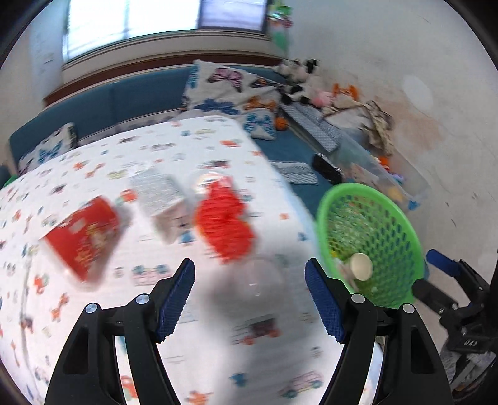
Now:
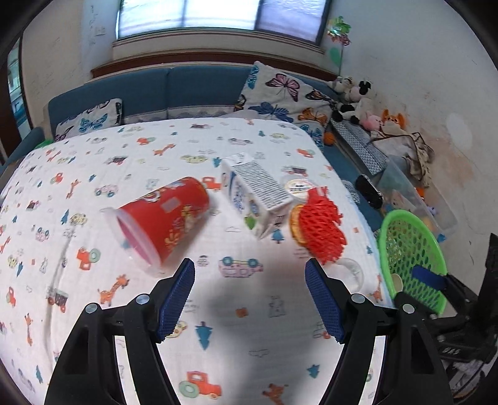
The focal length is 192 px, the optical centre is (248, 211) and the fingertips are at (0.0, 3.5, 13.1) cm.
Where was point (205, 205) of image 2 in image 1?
[112, 220]
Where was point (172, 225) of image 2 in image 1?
[79, 244]
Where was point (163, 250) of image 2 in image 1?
[79, 268]
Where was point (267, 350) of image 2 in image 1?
[183, 357]
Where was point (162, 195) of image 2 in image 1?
[73, 218]
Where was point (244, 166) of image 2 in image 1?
[142, 175]
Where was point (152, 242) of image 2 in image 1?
[67, 262]
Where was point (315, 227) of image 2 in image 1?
[207, 225]
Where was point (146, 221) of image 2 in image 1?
[58, 244]
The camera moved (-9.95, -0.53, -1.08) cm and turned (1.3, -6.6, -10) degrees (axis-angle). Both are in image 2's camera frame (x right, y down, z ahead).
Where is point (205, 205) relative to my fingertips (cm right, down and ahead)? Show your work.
Same point in image 1: (112, 220)
Lens distortion: too large to triangulate
Depth ≈ 24.0 cm
Right of the camera = (x − centre x) × depth ÷ focal length = (205 − 248) × 24.0 ÷ 192 = -5.4 cm
Down from the camera = (y − centre y) × depth ÷ focal length = (205 − 211) × 24.0 ÷ 192 = -0.8 cm
Offset = (right, down, depth) − fingertips = (-5.4, -0.8, 24.0) − (0.0, 3.5, 13.1) = (-5.4, -4.3, 10.9) cm
Between the fingers? no
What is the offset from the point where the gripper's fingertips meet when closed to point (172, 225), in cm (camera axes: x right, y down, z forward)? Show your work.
Same point in image 1: (79, 244)
Lens distortion: too large to triangulate
Depth ≈ 18.5 cm
Right of the camera ≈ -7.7 cm
Down from the camera ≈ 1.4 cm
Offset = (right, down, depth) − fingertips = (-7.7, 1.4, 18.5) − (0.0, 3.5, 13.1) = (-7.7, -2.1, 5.4) cm
Between the fingers? no
